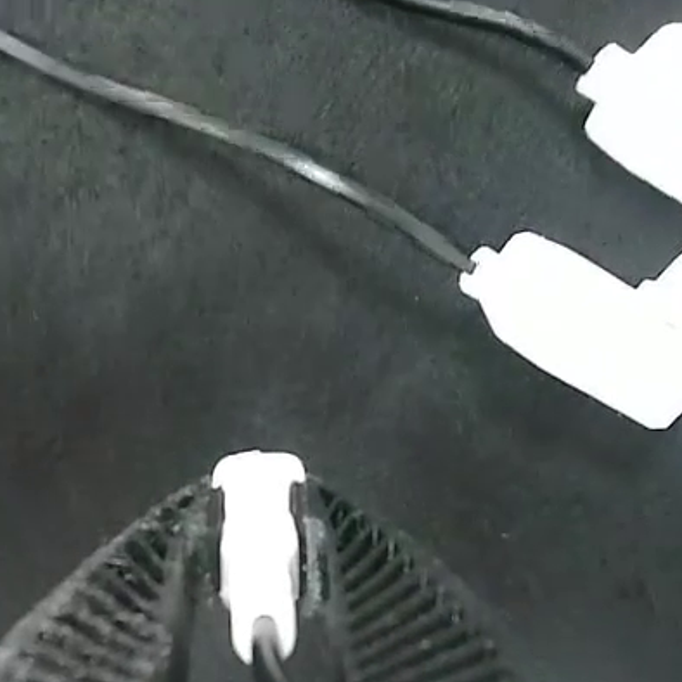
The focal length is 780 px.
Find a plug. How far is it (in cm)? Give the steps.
Pixel: (257, 573)
Endpoints: (220, 556), (300, 556)
Size in pixels = 300 − 220 = 80 px
Actual size ≈ 1.2 cm
Depth = focal length × actual size ÷ size in pixels = 780 × 1.2 ÷ 80 = 11.7 cm
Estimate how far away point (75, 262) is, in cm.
18.8
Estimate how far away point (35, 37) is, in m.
0.185
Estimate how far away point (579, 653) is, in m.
0.201
